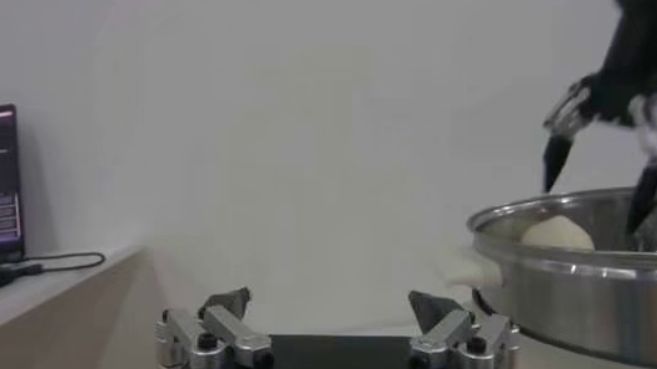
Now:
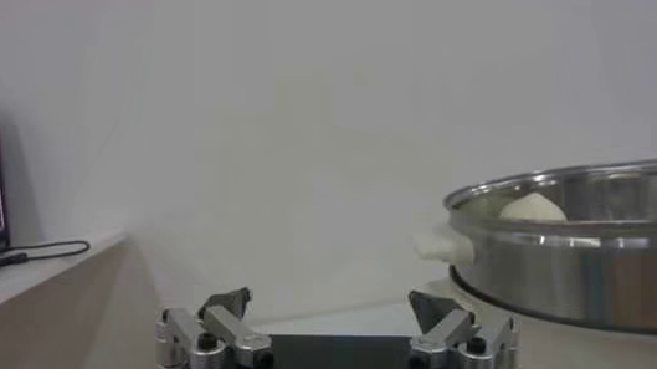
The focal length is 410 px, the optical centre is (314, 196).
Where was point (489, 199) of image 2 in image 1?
[513, 221]
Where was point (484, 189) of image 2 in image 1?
[508, 210]
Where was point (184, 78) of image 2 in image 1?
[201, 92]
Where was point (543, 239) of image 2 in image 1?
[574, 267]
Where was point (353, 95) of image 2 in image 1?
[370, 110]
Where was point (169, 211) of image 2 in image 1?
[183, 224]
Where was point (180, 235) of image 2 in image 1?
[194, 248]
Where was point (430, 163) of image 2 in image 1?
[447, 180]
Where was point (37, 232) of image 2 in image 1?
[53, 243]
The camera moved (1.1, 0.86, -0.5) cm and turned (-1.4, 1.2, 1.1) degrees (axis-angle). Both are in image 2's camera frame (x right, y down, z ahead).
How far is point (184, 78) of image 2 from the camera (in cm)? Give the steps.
Match in image 1: (201, 92)
Lens distortion: small
With the camera's turn undone = (201, 92) rotated by (1.4, -1.2, -1.1) degrees = (189, 83)
Disparity in x = 189 - 184 = 5 px, too small to triangulate
Depth ~ 67.5 cm
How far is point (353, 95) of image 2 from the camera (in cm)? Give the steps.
Match in image 1: (370, 110)
Lens distortion: small
With the camera's turn undone = (370, 110) rotated by (1.4, -1.2, -1.1) degrees = (360, 99)
Disparity in x = 360 - 353 = 7 px, too small to triangulate
Depth ~ 67.1 cm
